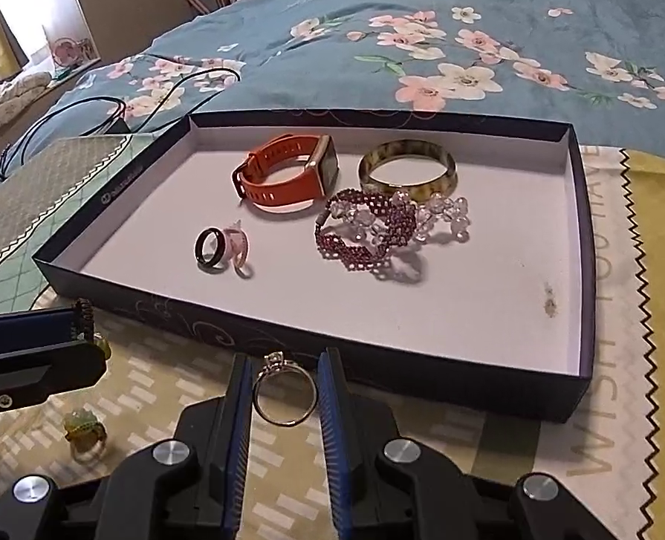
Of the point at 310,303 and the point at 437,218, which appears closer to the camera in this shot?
the point at 310,303

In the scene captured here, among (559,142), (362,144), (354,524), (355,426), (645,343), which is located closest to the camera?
(354,524)

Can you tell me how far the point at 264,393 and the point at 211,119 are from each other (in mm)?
251

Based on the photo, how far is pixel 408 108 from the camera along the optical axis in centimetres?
48.8

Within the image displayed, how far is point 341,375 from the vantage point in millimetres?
110

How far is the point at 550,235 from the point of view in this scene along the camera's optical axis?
22.8 cm

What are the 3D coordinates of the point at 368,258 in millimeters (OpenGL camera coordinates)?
(18, 6, -235)

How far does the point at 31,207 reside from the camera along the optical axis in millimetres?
358

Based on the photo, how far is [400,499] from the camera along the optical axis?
7.5cm

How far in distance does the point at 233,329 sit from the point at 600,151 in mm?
258

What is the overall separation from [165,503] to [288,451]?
0.105m

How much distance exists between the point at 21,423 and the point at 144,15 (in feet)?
9.186

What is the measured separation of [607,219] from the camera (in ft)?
0.751

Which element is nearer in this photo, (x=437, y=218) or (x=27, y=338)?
(x=27, y=338)

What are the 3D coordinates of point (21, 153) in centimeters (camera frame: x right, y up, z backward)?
(-67.8, 25.6, -81.2)

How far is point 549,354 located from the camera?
0.583ft

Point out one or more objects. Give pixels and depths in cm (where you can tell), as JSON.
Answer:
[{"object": "silver ring", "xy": [282, 388]}, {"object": "tray", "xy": [581, 261], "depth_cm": 19.2}]

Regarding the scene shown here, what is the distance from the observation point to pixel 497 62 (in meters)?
0.581
